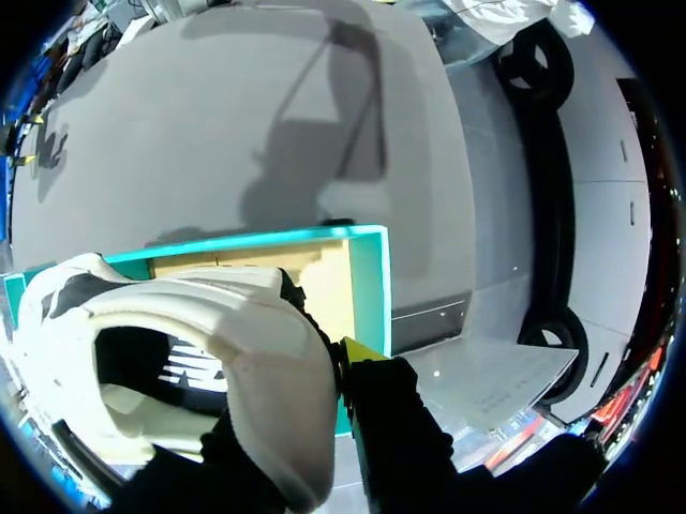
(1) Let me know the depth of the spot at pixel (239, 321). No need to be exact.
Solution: 7 centimeters.
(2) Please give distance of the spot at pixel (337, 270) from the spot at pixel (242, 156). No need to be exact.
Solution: 24 centimeters.
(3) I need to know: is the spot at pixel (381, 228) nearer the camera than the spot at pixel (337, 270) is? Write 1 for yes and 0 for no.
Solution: 1
